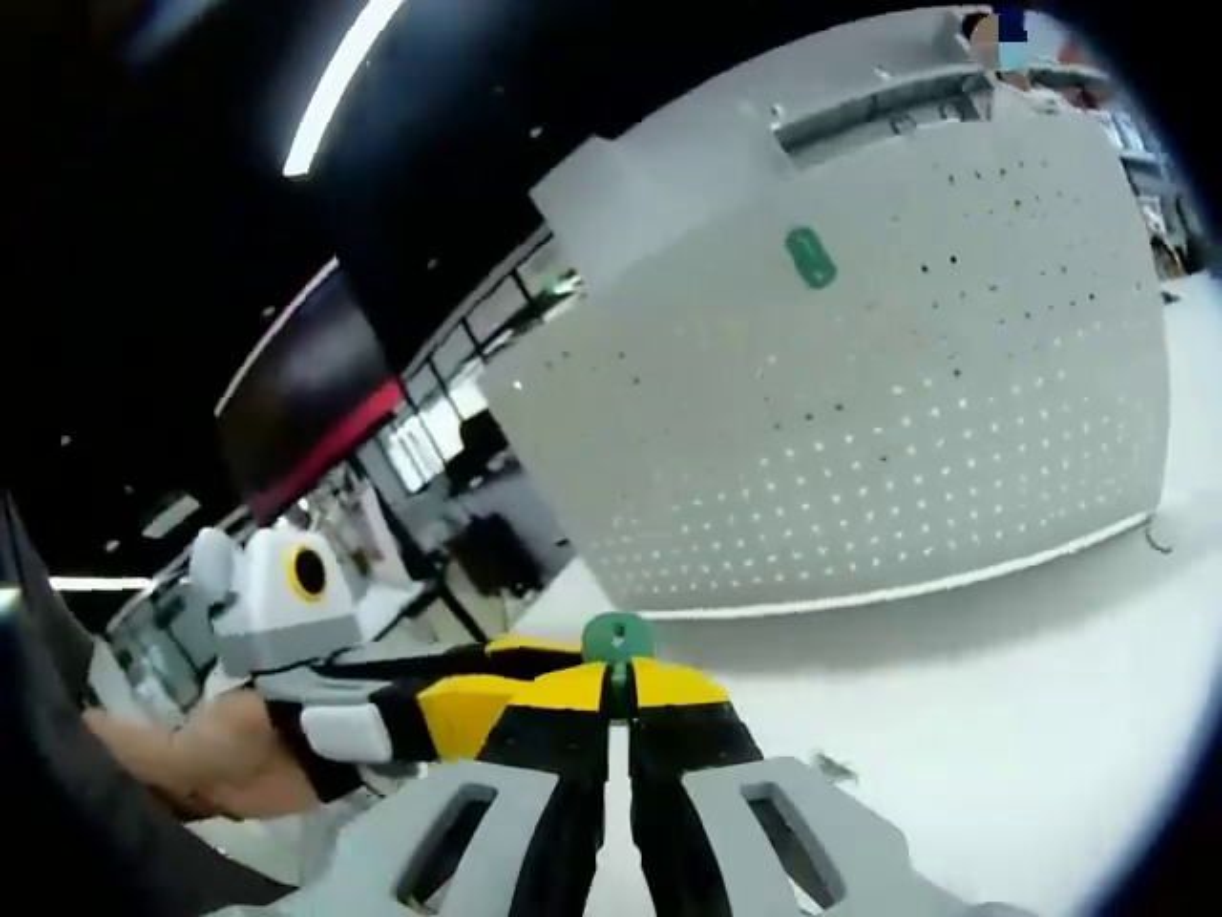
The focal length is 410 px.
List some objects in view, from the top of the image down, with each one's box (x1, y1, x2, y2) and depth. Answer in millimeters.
1. green oval object: [785, 225, 836, 288], 227 mm
2. black television screen: [216, 262, 403, 523], 603 mm
3. black office chair: [445, 411, 510, 495], 2938 mm
4. black office chair: [447, 514, 542, 598], 2647 mm
5. green oval object: [582, 611, 655, 665], 128 mm
6. small gray object: [815, 751, 857, 783], 209 mm

